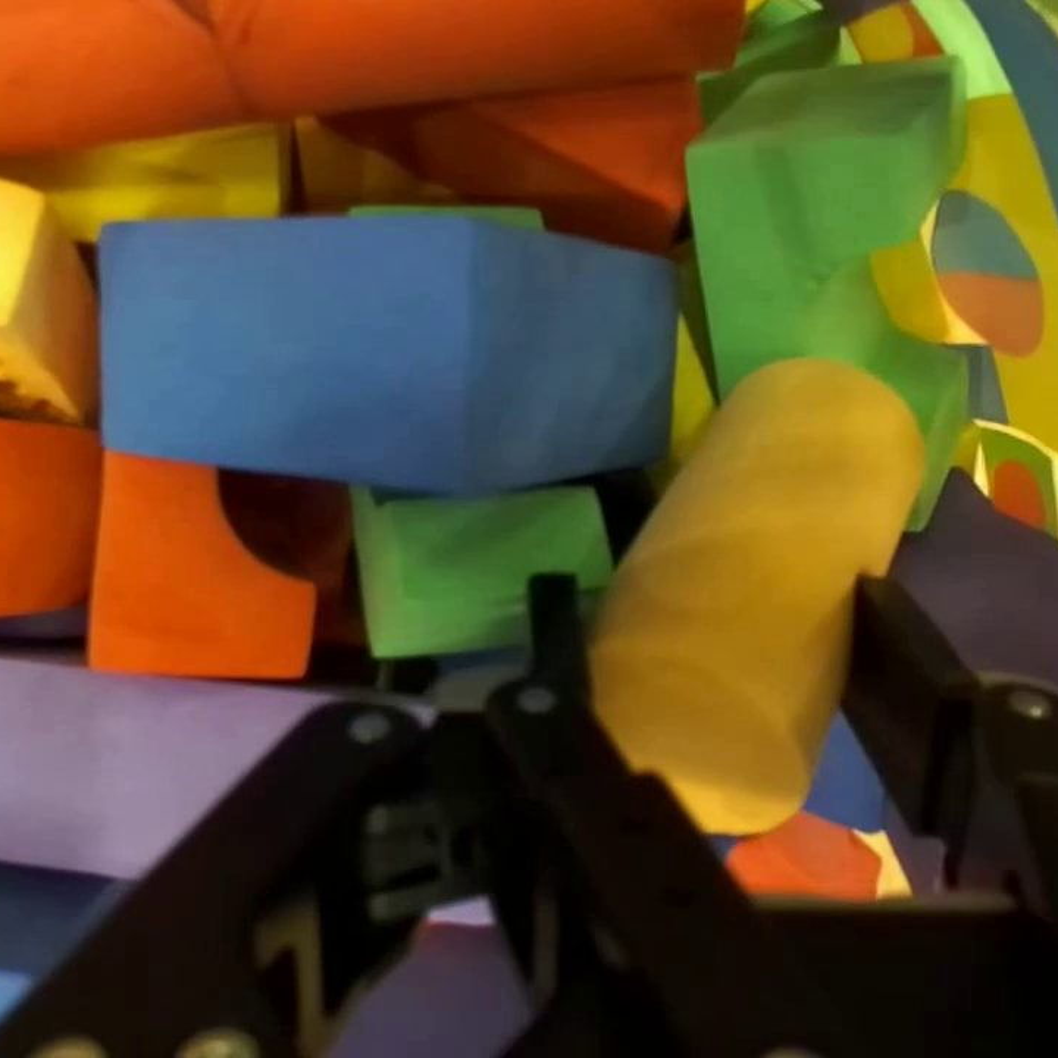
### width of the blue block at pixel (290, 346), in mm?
Approx. 40mm.

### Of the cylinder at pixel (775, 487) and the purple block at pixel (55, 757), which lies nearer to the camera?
The cylinder.

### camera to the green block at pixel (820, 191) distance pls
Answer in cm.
Approx. 18cm.

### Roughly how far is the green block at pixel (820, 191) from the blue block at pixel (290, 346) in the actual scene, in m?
Approx. 0.09m.

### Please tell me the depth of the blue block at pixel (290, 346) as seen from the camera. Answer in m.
Approx. 0.16m.

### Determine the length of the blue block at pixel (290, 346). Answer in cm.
Approx. 10cm.

